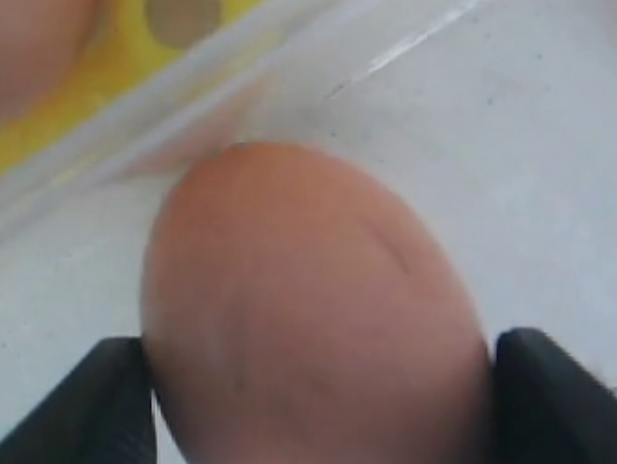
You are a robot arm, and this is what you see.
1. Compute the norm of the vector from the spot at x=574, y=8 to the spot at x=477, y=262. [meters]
About 0.045 meters apart.
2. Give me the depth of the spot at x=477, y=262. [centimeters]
It's roughly 15.4 centimeters from the lens.
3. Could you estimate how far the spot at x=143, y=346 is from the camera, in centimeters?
11.6 centimeters.
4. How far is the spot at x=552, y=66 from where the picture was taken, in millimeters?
Roughly 147 millimeters from the viewpoint.
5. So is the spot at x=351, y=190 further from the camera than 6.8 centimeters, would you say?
Yes.
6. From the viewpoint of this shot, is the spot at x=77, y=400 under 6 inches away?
Yes.
